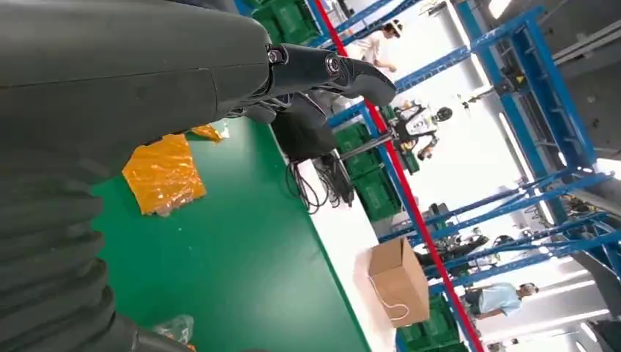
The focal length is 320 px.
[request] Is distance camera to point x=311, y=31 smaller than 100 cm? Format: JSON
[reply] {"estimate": false}
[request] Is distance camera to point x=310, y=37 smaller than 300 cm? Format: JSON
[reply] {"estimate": true}
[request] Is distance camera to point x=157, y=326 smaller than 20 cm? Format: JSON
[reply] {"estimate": false}
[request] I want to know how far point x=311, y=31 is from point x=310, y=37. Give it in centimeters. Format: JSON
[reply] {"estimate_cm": 3.8}
